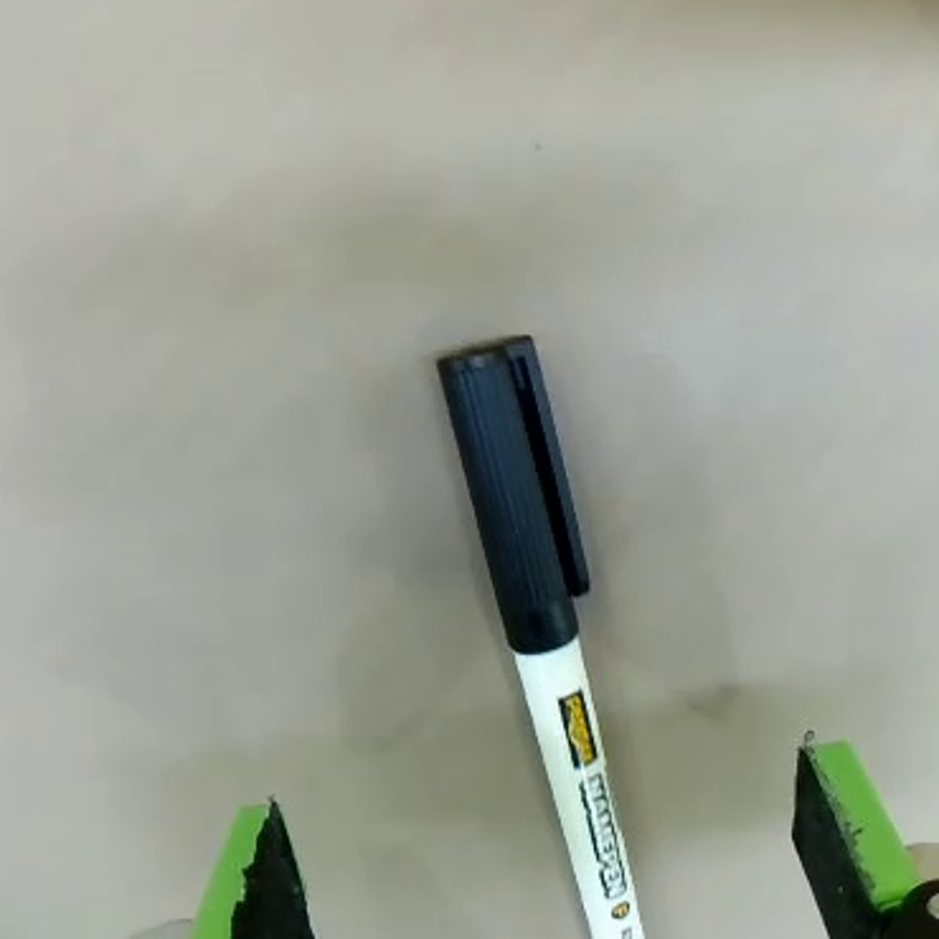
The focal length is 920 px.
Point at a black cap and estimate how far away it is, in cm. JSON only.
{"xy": [493, 389], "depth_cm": 14.1}
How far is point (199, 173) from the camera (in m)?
0.143
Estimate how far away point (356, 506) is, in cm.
15.6
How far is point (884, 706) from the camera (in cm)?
16.3
